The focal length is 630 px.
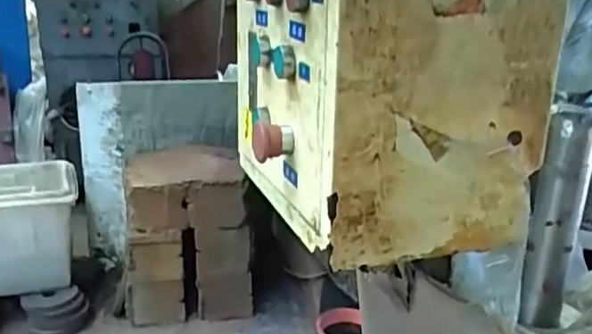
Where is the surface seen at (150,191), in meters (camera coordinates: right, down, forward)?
(-0.518, 0.087, 2.221)

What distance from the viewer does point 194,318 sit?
231.4cm

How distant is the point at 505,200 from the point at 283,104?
22.6 cm

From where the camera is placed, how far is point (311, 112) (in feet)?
1.77

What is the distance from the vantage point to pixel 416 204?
1.737 feet

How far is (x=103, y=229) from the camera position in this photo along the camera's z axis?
2.54m

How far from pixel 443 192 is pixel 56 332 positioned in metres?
2.01

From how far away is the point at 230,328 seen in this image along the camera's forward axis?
2321 mm

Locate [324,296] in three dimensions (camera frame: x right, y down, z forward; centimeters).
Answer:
(10.5, 47.0, 226.5)

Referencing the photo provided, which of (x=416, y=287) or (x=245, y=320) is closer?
(x=416, y=287)

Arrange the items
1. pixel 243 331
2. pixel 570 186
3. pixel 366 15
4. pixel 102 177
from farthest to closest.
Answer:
pixel 102 177 > pixel 243 331 > pixel 570 186 > pixel 366 15

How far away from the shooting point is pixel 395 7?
0.47 meters

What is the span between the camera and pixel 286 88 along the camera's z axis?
1.960 feet

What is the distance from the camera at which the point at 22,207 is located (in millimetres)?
2057

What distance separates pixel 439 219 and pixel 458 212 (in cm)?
1.8

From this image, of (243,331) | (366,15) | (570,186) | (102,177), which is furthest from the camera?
(102,177)

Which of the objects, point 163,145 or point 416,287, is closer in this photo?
point 416,287

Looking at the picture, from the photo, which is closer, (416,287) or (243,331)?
(416,287)

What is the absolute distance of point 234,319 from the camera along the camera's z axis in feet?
7.69

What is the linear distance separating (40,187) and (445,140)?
195.0 cm

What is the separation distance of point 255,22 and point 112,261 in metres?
2.05

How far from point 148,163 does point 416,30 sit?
191.9 centimetres

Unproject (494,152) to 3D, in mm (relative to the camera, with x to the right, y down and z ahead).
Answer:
(168, -12, 535)
